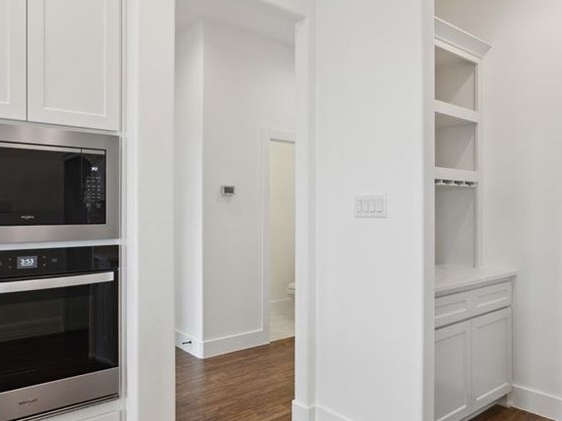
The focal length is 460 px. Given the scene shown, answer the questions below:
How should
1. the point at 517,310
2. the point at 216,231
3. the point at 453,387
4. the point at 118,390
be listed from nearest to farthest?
the point at 118,390 < the point at 453,387 < the point at 517,310 < the point at 216,231

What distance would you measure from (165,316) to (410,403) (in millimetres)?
1249

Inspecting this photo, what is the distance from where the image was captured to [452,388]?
8.32ft

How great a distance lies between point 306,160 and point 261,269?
197cm

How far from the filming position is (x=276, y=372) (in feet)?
12.1

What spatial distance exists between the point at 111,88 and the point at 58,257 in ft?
2.58

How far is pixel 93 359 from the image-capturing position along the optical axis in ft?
6.80

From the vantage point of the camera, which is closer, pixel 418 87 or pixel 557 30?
pixel 418 87

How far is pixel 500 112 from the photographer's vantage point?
3127 mm

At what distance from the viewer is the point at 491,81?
10.4ft

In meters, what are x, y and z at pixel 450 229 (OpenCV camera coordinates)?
(1.21, 0.13, 3.28)

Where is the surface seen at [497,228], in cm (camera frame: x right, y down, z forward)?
(150, 12, 315)

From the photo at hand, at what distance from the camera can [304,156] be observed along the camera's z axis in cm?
276

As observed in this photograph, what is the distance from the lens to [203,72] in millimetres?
4051

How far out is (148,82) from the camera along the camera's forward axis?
2.09 m

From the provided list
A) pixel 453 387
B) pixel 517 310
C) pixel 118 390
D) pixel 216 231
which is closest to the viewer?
pixel 118 390

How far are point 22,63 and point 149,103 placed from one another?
511 mm

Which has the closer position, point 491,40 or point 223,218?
point 491,40

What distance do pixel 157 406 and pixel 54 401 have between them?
432 mm

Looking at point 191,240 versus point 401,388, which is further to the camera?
point 191,240

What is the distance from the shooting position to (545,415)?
2.89 meters

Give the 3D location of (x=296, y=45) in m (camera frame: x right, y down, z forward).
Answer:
(0.10, -1.02, 2.82)

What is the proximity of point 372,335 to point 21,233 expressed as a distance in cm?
174
